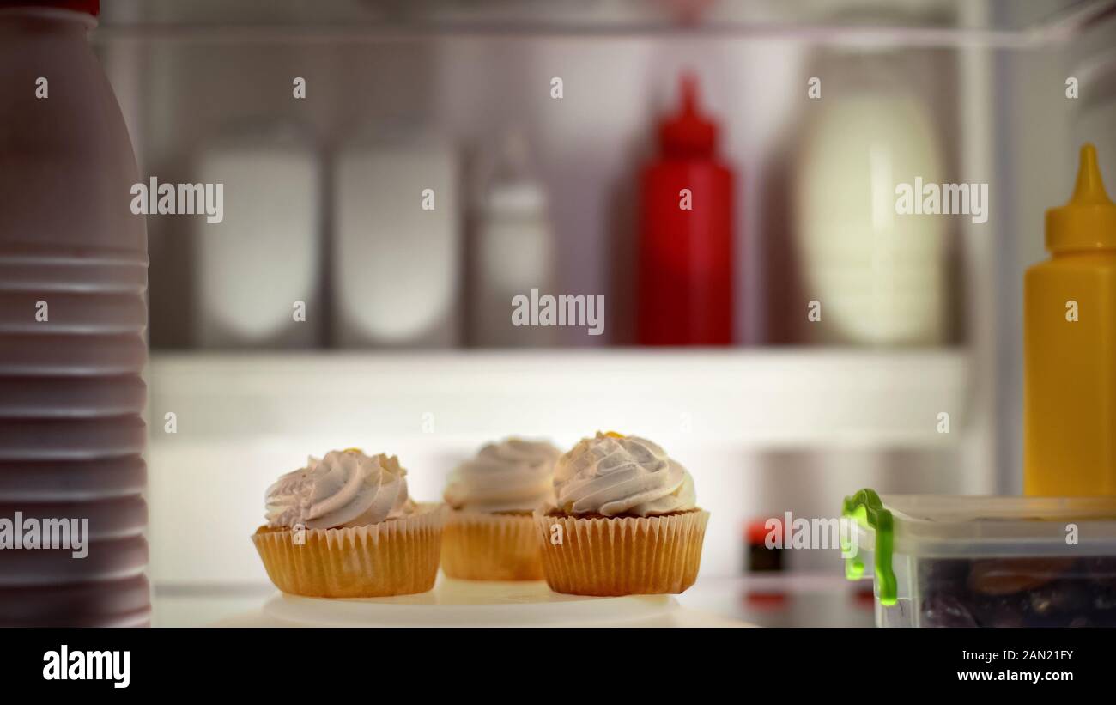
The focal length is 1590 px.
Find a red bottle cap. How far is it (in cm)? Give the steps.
Pixel: (688, 126)
Edge pixels: (687, 156), (690, 74)
Size in the image = sqrt((690 - 687)**2 + (156 - 74)**2) = 82 px
True size ~ 5.1 cm
Depth = focal length * true size / size in the image = 1590 * 5.1 / 82 = 98.9 cm
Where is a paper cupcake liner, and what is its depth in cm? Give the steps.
Pixel: (357, 558)
Edge pixels: (263, 564), (439, 549)
Size in the image = sqrt((439 - 263)**2 + (564 - 549)**2) = 177 px
True size ~ 6.8 cm
Depth = focal length * true size / size in the image = 1590 * 6.8 / 177 = 61.1 cm
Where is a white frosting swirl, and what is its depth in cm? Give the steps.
Pixel: (339, 492)
Edge pixels: (267, 502), (406, 483)
Size in the image = sqrt((406 - 267)**2 + (502 - 483)**2) = 140 px
True size ~ 5.6 cm
Depth = focal length * true size / size in the image = 1590 * 5.6 / 140 = 63.6 cm
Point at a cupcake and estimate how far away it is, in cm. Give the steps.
Pixel: (348, 529)
Edge pixels: (261, 526), (439, 537)
Size in the image = sqrt((439 - 261)**2 + (537 - 526)**2) = 178 px
True size ~ 7.0 cm
Depth = focal length * true size / size in the image = 1590 * 7.0 / 178 = 62.5 cm
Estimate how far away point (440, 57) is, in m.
1.017
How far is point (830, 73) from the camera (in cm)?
101.6
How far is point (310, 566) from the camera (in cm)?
61.2
